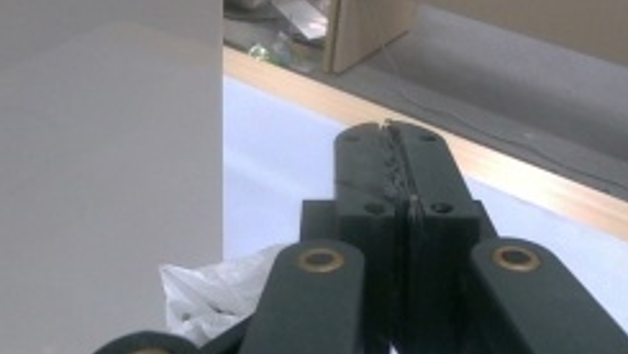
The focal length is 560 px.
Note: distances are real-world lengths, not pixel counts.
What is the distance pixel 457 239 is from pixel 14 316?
0.391 feet

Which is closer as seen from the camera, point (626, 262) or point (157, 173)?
point (157, 173)

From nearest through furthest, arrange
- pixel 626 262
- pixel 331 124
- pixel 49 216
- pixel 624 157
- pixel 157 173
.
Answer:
pixel 49 216 → pixel 157 173 → pixel 626 262 → pixel 331 124 → pixel 624 157

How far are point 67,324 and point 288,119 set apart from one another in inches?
9.98

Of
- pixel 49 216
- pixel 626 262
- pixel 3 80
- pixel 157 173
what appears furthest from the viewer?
pixel 626 262

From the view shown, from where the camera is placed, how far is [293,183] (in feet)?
1.122

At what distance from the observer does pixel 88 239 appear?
15.9 cm

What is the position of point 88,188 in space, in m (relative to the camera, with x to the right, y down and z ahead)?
(-0.060, 0.003, 0.151)

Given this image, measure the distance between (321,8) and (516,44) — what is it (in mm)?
801

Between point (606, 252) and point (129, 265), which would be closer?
point (129, 265)

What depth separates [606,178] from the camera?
153.1 cm

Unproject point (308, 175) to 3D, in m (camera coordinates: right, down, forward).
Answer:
(-0.003, -0.001, 0.350)

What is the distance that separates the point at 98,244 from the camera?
16.3 centimetres

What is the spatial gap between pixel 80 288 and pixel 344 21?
1.652 metres

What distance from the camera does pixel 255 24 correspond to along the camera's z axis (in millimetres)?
2055

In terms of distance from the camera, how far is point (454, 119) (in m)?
1.693

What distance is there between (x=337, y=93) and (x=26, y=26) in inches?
14.33

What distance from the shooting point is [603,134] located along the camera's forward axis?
170.8cm

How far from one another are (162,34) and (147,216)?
0.194ft

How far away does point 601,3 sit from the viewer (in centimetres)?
129.2

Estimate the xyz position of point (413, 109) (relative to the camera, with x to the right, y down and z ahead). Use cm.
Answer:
(31.2, -21.2, 171.5)

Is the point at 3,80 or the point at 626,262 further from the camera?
the point at 626,262

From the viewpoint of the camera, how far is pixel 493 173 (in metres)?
0.395
